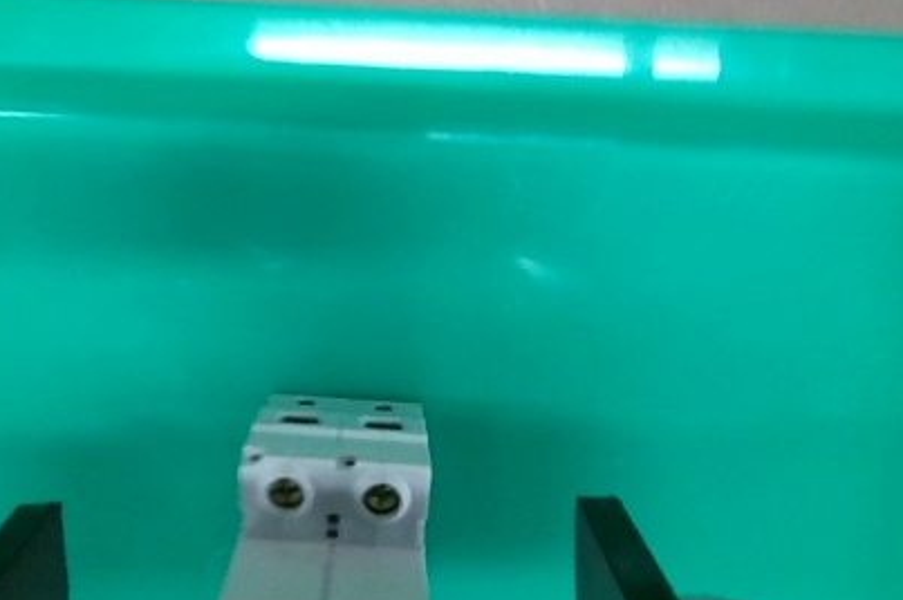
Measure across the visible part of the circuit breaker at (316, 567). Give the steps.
Real size ≈ 3.5 cm
Endpoints: (230, 562), (427, 574)
Apparent size = √((427 − 230)² + (574 − 562)²) = 197 px
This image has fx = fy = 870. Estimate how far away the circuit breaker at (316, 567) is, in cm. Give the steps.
Distance from the camera = focal length × real size ÷ apparent size = 870 × 3.5 ÷ 197 = 15.5 cm
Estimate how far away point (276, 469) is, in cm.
16.5
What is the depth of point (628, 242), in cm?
20.4
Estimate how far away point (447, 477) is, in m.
0.21
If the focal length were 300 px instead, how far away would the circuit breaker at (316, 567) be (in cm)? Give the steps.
Distance from the camera = focal length × real size ÷ apparent size = 300 × 3.5 ÷ 197 = 5.3 cm
